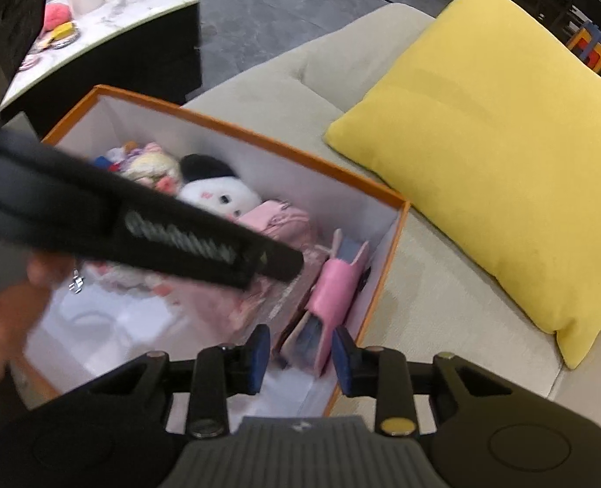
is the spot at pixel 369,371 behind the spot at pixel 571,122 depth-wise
No.
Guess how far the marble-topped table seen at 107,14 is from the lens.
499 millimeters from the camera.
